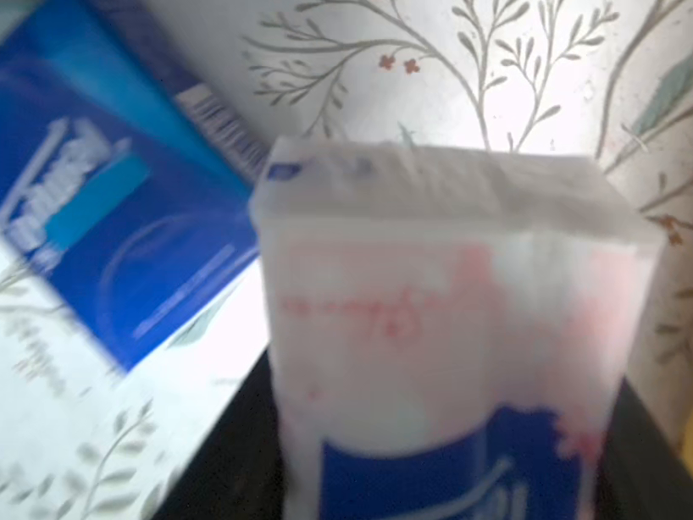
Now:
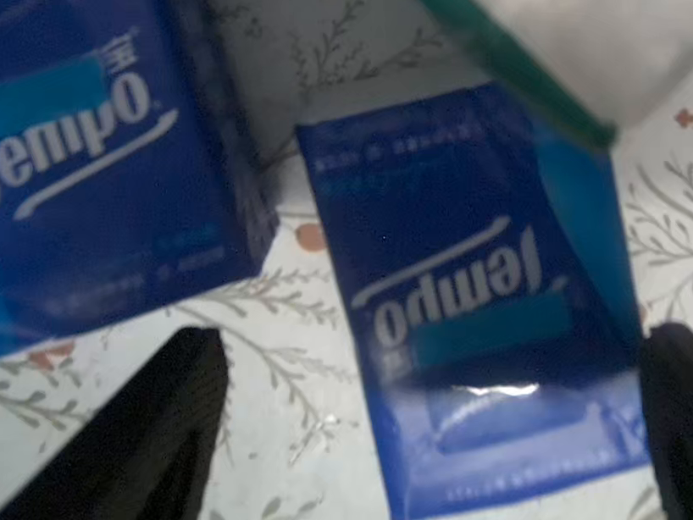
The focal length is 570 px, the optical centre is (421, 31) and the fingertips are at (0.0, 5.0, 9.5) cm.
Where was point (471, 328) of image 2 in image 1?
[84, 206]
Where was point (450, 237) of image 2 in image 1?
[28, 152]
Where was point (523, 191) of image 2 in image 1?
[60, 96]
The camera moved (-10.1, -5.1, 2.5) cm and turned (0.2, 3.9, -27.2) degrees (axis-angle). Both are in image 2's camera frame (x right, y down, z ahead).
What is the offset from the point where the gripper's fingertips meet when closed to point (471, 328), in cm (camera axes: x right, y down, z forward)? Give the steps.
Match in image 1: (84, 206)
Lens distortion: small
Without the rotation = (84, 206) rotated by (-0.2, -3.9, 27.2) degrees = (-16, 25)
Shift in x = -16 - 471 = -487 px
Pixels from centre = -16 - 421 = -437 px
Depth = (focal length * move right - pixels from centre * move ahead) / shift = (570 * (-10.1) - (-437) * 2.5) / (-487) = (-5757 - (-1092.5)) / (-487) = -4664.5 / (-487) = 9.6 cm
Right of the camera ~ 0.8 cm
Down from the camera ~ 4.7 cm
From the fingertips = (right, down, depth) - fingertips = (0.8, 4.7, 9.6) - (0.0, 5.0, 9.5) = (0.8, -0.3, 0.1) cm
Between the fingers? yes
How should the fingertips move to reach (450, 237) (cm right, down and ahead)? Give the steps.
Match in image 1: (28, 152)
Lens distortion: small
Without the rotation = (28, 152) rotated by (-0.2, -3.9, 27.2) degrees = (-44, -52)
Shift in x = -44 - 450 = -494 px
Pixels from centre = -44 - 421 = -465 px
Depth = (focal length * move right - pixels from centre * move ahead) / shift = (570 * (-10.1) - (-465) * 2.5) / (-494) = (-5757 - (-1162.5)) / (-494) = -4594.5 / (-494) = 9.3 cm
Right of the camera ~ 0.5 cm
Down from the camera ~ 3.1 cm
From the fingertips = (right, down, depth) - fingertips = (0.5, 3.1, 9.3) - (0.0, 5.0, 9.5) = (0.5, -1.9, -0.2) cm
Between the fingers? maybe
